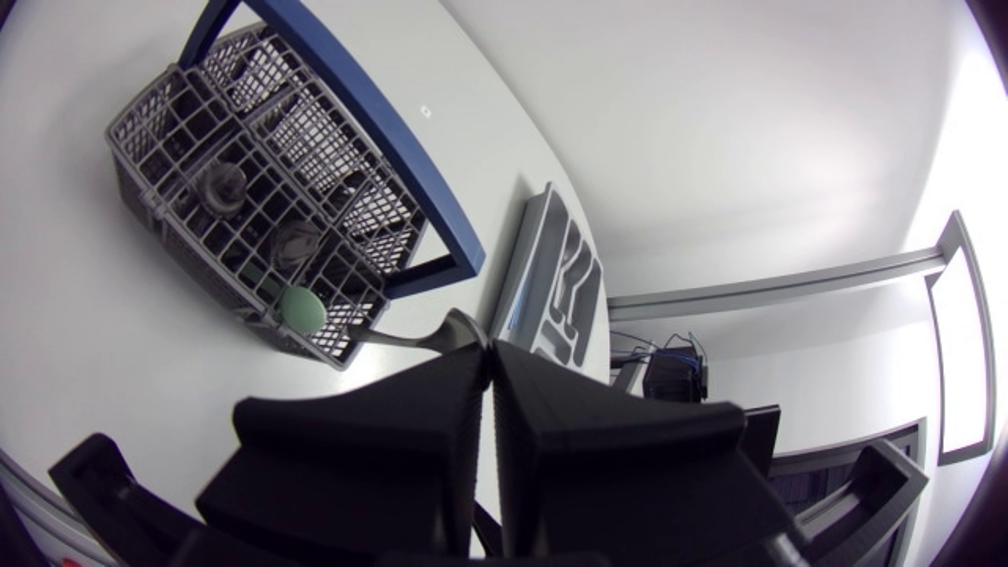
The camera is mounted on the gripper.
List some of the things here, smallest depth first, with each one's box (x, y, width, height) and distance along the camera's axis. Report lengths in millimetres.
1. green spoon: [279, 287, 49, 48]; 178 mm
2. gray dishwasher cutlery basket: [107, 0, 377, 369]; 182 mm

